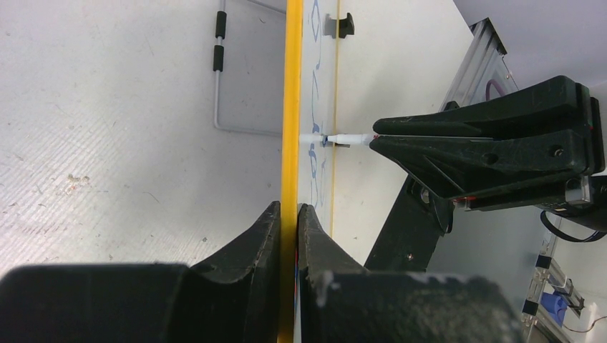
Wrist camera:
Is pixel (494,40) more in the foreground than pixel (168,61)? -> nope
Tell me how far it is between pixel (492,235) and pixel (199,111). -> roughly 63cm
Note to self: check how much farther pixel (469,264) is from the camera than pixel (356,199). -> roughly 16cm
how far apart pixel (406,228) and pixel (168,61) -> roughly 41cm
what is distance of pixel (492,235) to the camera -> roughly 64cm
camera to pixel (406,228) longer than camera to pixel (199,111)? -> yep
